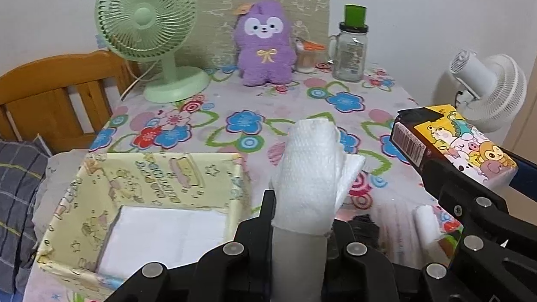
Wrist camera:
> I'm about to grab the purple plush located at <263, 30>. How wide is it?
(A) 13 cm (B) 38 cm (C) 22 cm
(A) 13 cm
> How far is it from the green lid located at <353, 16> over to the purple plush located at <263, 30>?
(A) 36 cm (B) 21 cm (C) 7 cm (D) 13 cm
(B) 21 cm
